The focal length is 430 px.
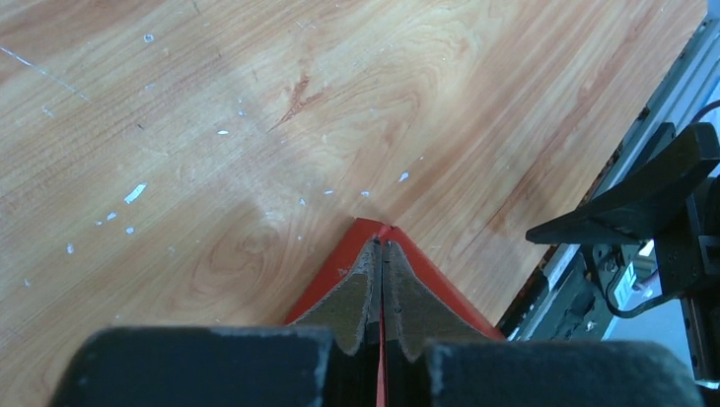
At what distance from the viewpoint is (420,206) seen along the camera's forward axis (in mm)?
236

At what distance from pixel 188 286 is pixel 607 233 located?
0.235 m

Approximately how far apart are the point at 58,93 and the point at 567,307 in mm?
365

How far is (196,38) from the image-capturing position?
0.525 feet

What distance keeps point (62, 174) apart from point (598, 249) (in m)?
0.369

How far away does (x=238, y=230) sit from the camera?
0.178 meters

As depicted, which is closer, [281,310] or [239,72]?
[239,72]

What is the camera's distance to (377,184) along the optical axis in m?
0.216

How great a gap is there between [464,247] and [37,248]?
206mm

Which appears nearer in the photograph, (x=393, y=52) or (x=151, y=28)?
(x=151, y=28)

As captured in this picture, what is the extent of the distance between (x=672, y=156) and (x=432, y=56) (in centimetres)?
13.0

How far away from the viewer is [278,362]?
0.108ft

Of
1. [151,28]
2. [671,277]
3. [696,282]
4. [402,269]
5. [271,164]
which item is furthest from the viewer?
[671,277]

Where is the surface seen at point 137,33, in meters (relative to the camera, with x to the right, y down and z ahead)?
(-0.076, -0.058, 0.149)

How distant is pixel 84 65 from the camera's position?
142 millimetres

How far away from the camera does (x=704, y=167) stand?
0.184 meters

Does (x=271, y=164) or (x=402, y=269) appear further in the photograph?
(x=271, y=164)

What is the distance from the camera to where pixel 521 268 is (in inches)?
11.82

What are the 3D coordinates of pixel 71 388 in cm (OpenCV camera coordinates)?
(-2.1, 1.4, 3.3)

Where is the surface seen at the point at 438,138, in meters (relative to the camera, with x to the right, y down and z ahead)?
(0.044, -0.037, 0.238)

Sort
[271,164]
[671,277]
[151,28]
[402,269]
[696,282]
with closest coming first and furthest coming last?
[402,269] < [151,28] < [271,164] < [696,282] < [671,277]

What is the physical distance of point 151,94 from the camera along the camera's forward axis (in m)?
0.154

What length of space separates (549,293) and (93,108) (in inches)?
12.60
